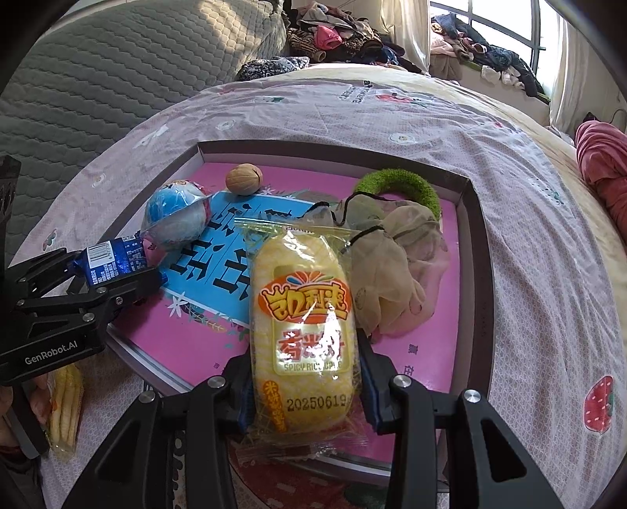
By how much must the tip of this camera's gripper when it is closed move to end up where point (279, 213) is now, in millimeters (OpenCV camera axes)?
(-27, -86, 62)

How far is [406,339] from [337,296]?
0.206ft

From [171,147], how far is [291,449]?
43.1cm

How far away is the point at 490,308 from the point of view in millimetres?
105

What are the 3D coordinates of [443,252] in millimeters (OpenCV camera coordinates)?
(79, -13, 128)

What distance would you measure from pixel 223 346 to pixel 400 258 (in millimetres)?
109

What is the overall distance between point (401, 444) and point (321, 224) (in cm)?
10.1

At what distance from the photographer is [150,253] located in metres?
0.181

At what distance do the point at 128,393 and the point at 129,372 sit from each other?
1.6 centimetres

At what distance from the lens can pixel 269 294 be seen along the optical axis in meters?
0.091

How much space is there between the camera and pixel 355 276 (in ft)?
0.333

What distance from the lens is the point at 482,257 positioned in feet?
0.422

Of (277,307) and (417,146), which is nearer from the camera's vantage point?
(277,307)

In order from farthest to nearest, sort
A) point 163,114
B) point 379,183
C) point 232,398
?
point 163,114
point 379,183
point 232,398

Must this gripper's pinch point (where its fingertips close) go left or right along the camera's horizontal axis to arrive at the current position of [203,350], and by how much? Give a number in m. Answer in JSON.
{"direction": "left", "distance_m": 0.066}

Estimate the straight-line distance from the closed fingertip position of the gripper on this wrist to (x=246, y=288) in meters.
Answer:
0.057

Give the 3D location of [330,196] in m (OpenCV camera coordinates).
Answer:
(0.017, -0.067, 0.200)

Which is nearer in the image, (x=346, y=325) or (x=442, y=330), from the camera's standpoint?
(x=346, y=325)

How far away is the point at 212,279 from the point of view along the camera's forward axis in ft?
0.524

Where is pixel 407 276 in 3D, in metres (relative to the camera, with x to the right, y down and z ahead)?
(0.043, 0.001, 0.102)

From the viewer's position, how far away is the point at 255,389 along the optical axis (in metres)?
0.079

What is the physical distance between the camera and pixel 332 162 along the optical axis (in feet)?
0.696

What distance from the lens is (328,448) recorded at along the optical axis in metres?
0.075

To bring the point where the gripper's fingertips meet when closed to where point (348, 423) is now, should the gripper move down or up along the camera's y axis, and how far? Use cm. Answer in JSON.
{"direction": "down", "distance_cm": 1.8}

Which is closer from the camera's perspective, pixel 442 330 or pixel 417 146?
pixel 442 330

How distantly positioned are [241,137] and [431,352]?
330 millimetres

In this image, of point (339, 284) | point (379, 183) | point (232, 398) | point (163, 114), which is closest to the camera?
point (232, 398)
